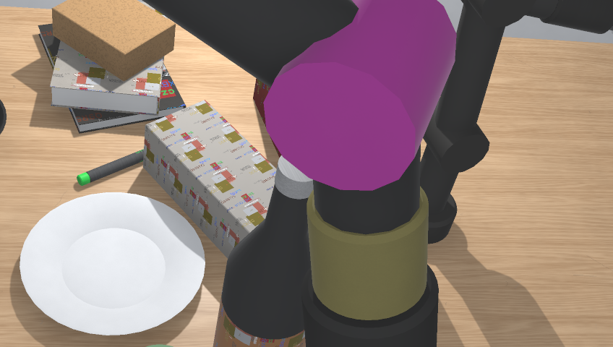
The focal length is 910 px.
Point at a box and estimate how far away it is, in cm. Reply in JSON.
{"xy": [114, 33], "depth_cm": 102.1}
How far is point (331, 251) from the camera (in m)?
0.450
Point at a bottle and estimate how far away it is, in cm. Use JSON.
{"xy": [269, 272], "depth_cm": 65.5}
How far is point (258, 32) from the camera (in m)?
0.387
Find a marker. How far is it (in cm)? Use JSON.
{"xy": [110, 168], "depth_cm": 97.7}
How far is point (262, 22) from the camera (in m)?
0.384
